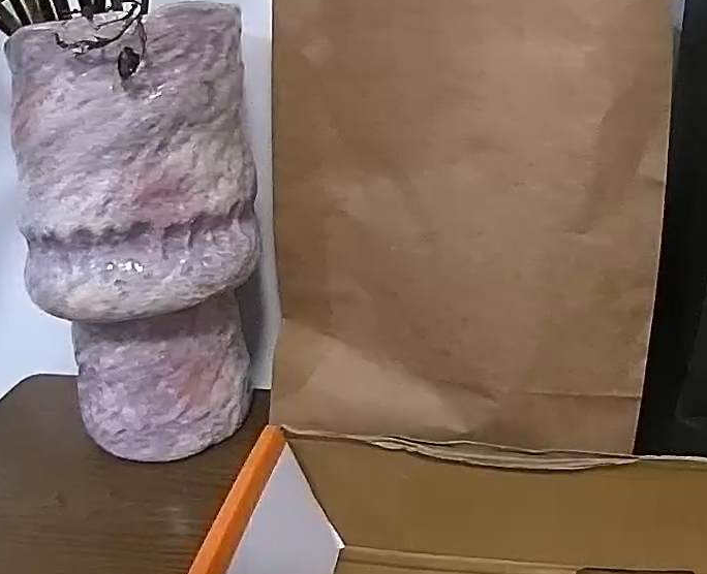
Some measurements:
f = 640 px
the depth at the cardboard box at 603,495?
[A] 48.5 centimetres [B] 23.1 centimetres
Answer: B
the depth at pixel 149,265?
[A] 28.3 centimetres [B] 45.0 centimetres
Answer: A
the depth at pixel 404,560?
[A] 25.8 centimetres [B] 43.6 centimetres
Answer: A
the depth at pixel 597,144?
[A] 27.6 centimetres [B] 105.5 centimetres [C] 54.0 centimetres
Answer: A
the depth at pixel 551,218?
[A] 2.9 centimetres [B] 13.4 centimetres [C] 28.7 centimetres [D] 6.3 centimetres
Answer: C
